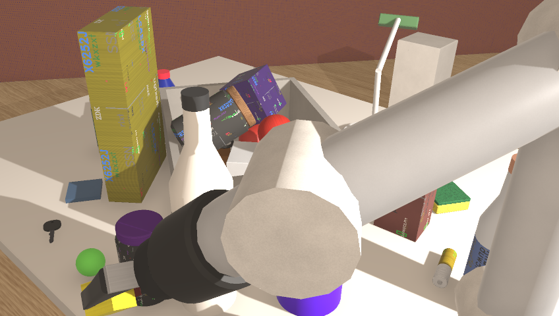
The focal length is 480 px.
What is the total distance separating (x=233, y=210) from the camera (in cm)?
24.2

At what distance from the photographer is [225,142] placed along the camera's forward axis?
2.656 ft

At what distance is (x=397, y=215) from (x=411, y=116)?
529mm

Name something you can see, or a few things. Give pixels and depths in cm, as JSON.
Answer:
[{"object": "battery", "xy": [444, 268], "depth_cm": 68.7}, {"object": "box", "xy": [258, 92], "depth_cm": 89.7}, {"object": "ball", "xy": [89, 262], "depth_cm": 66.4}, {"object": "key", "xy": [51, 228], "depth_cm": 77.4}]

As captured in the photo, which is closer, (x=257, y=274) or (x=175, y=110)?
(x=257, y=274)

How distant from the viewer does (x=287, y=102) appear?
109.3cm

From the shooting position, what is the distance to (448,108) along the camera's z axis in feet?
0.863

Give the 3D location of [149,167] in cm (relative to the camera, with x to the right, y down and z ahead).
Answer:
(-24.1, 1.8, 88.4)

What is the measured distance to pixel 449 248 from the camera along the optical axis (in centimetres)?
72.5

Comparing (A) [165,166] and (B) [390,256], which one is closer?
(B) [390,256]

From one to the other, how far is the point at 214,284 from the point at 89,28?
0.544 metres

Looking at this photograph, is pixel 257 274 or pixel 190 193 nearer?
pixel 257 274

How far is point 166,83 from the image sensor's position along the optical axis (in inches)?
41.30

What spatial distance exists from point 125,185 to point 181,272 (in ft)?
1.807

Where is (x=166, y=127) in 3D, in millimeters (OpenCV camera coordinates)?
(-200, -54, 842)

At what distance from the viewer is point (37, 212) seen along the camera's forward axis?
0.814m

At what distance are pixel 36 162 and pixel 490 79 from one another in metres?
0.922

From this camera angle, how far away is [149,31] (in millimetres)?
845
